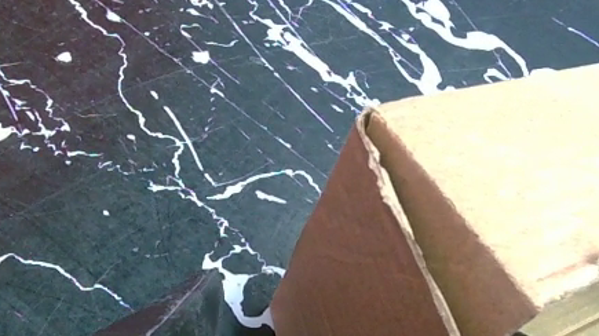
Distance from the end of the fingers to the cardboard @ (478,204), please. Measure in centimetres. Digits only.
7.1
